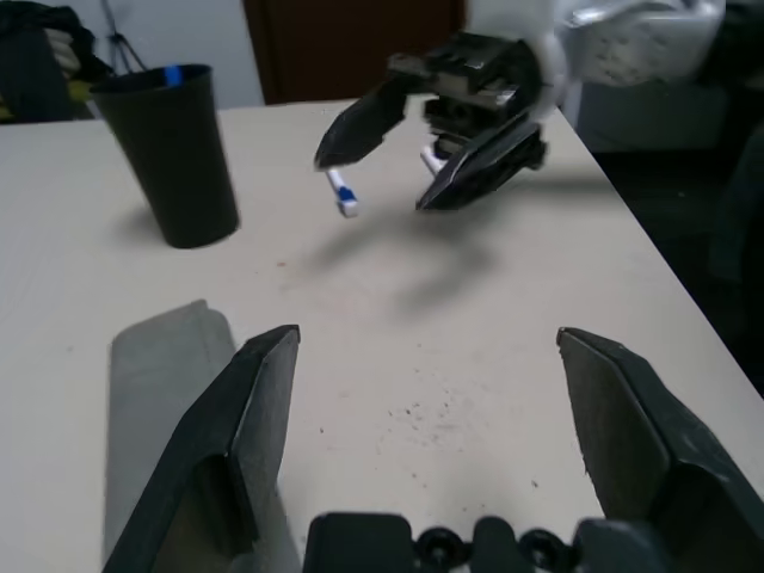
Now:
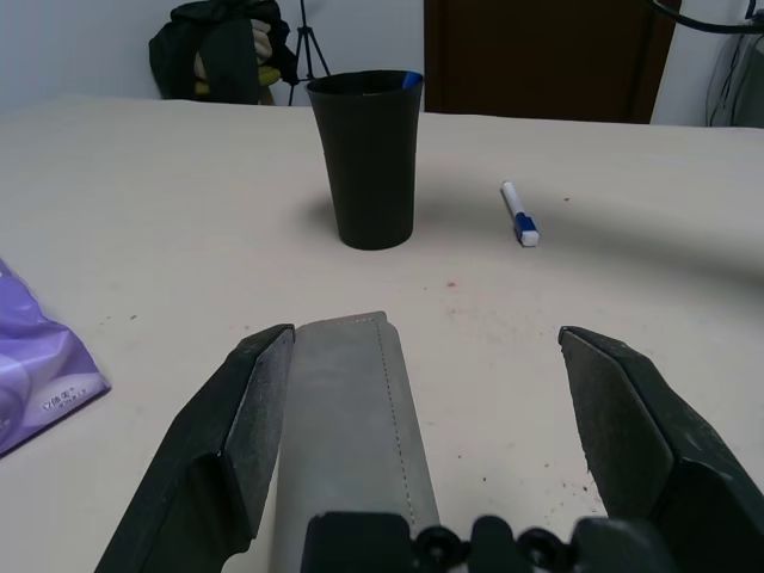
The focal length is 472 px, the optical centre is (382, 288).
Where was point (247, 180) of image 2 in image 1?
[58, 201]
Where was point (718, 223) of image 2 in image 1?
hidden
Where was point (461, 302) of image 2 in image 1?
[291, 279]
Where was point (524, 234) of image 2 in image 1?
[345, 205]
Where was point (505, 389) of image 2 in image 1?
[335, 347]
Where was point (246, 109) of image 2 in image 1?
[51, 126]
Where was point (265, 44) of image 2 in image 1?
[70, 56]
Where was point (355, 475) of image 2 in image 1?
hidden
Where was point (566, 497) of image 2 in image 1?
[393, 425]
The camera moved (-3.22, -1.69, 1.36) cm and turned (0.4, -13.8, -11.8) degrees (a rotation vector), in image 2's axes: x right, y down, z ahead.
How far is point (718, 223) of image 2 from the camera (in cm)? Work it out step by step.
In image 1: hidden, so can't triangulate
Depth by eye ~ 35.2 cm
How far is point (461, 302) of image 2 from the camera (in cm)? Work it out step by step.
In image 1: (291, 279)
Lens distortion: small
Without the rotation = (291, 279) rotated by (-0.4, 13.8, 11.8) degrees = (408, 276)
Parallax in x = 408 - 461 = -53 px
Pixels from centre = 408 - 382 = 26 px
Depth = (focal length * move right - pixels from centre * move ahead) / parallax = (472 * (-3.22) - 26 * 1.36) / (-53) = (-1519.84 - 35.36) / (-53) = -1555.2 / (-53) = 29.3 cm
